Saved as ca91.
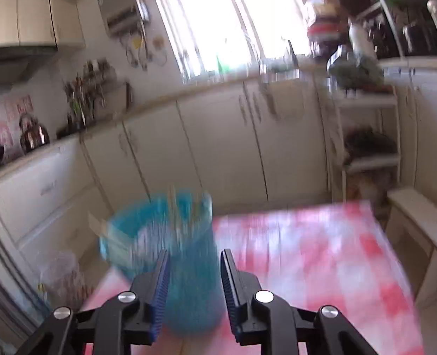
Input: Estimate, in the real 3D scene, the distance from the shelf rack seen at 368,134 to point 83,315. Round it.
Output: Approximately 120 centimetres.
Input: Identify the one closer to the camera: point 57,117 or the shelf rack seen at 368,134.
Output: Looks like the shelf rack seen at 368,134.
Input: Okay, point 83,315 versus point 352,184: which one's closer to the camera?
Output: Point 83,315.
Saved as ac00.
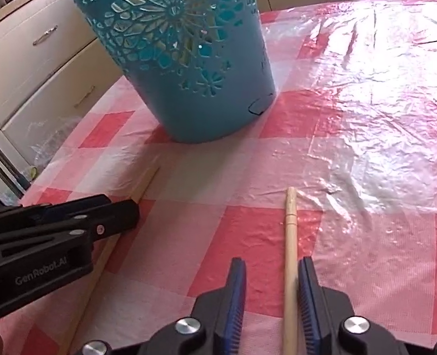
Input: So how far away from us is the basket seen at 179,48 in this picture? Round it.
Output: 17 centimetres.
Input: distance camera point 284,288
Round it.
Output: Its depth is about 12 centimetres.
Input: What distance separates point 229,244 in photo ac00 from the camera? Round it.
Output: The camera is 16 centimetres from point 229,244 in photo ac00.
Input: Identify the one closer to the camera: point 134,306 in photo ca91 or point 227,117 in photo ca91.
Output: Should be point 134,306 in photo ca91.
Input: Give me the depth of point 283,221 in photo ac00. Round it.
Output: Estimated at 15 centimetres.
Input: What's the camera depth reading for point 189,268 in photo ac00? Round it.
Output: Maybe 15 centimetres.
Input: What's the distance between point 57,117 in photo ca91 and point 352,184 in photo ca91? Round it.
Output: Close to 234 centimetres.
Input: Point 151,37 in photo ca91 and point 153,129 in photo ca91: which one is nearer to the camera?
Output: Closer: point 153,129 in photo ca91
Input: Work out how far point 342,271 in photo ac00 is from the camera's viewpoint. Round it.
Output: Point 342,271 in photo ac00 sits about 12 centimetres away.
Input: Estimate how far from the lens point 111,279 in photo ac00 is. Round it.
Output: About 17 centimetres from the camera.
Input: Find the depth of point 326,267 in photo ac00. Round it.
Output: Point 326,267 in photo ac00 sits about 12 centimetres away.
